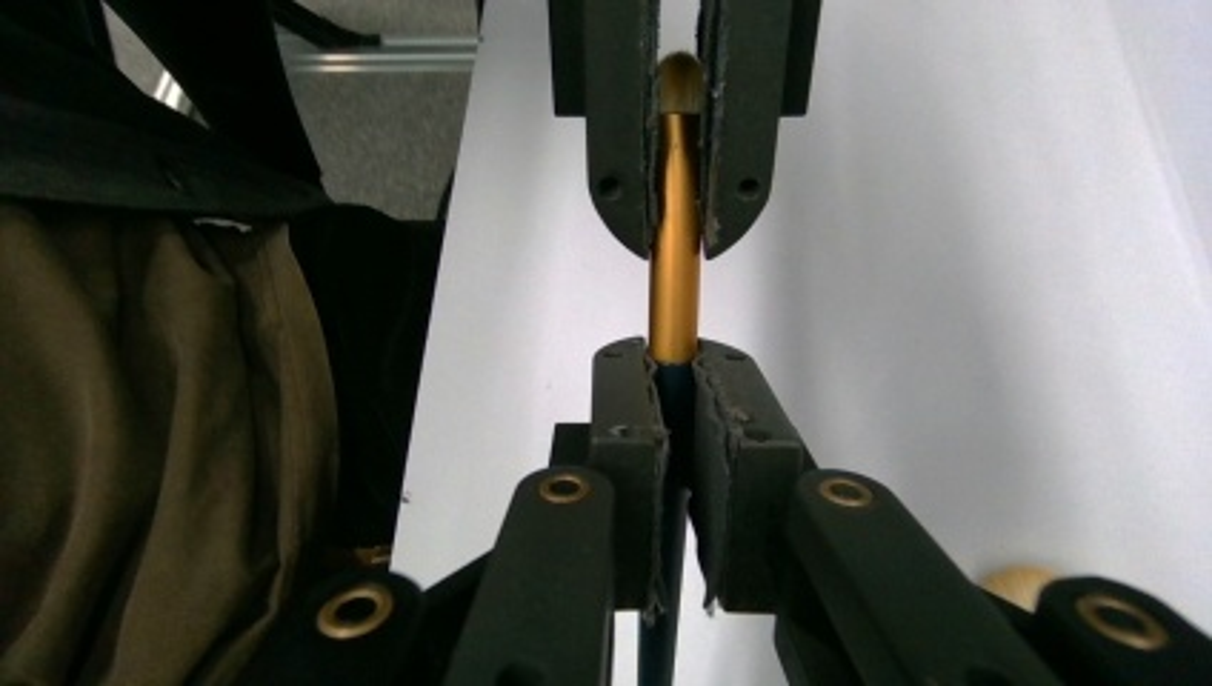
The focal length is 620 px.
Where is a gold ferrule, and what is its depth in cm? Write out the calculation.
Pixel: (678, 238)
Edges: (674, 115), (674, 361)
Size in pixels = 361 - 115 = 246 px
True size ~ 3.3 cm
Depth = focal length * true size / size in pixels = 620 * 3.3 / 246 = 8.3 cm
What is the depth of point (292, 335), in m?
0.307
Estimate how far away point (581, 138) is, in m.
0.252
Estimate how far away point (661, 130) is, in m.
0.083
